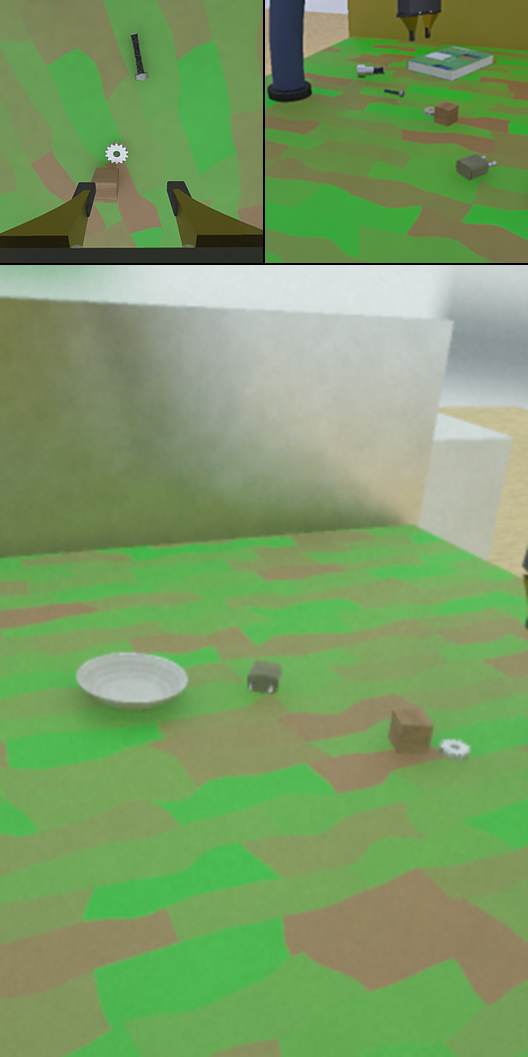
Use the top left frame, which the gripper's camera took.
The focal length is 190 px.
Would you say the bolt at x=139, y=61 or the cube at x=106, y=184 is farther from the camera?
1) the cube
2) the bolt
1
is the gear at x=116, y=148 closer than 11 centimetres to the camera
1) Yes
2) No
2
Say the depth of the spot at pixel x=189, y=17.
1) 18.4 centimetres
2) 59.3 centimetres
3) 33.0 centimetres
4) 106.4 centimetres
1
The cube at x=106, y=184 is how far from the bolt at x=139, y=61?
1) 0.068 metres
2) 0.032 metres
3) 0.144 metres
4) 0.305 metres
3
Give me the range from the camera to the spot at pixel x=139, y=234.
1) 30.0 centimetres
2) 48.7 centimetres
1
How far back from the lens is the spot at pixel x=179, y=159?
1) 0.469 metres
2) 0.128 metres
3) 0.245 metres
3
